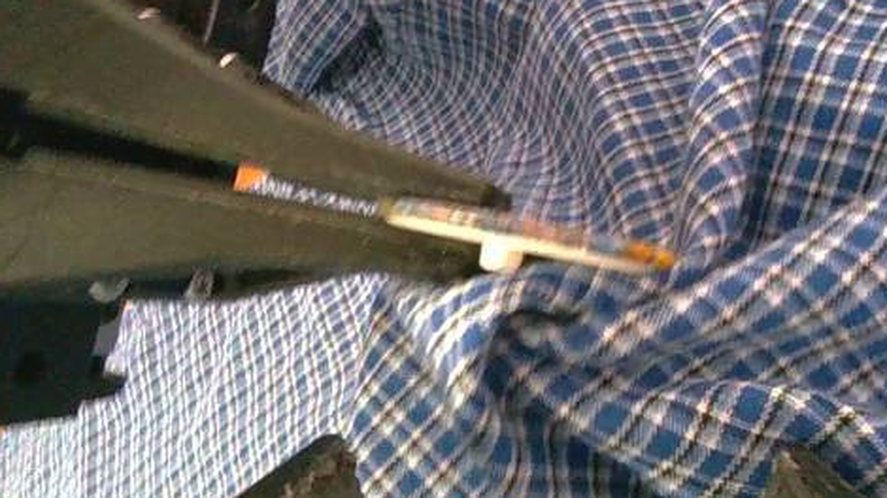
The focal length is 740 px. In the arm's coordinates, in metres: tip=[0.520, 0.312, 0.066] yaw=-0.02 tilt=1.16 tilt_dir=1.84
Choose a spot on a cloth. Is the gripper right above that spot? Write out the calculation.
Cloth: at (593, 436)
Spot straight below the gripper: (633, 496)
Gap right in the image: about 0.003 m
Gap up in the image: about 0.004 m
Image right, in the arm's axes = (cos(yaw), sin(yaw)) = (cos(-0.02), sin(-0.02)) = (1.000, -0.020)
Image up, in the arm's axes = (-sin(yaw), cos(yaw)) = (0.020, 1.000)
Move = gap right * image right + gap up * image up = 0.003 * (1.000, -0.020) + 0.004 * (0.020, 1.000) = (0.003, 0.004) m
Target = tip + move = (0.520, 0.312) + (0.003, 0.004) = (0.523, 0.316) m
Distance to move = sqrt(0.003^2 + 0.004^2) = 0.005 m
Lined up (within 0.02 m)? 0.005 < 0.02, so yes
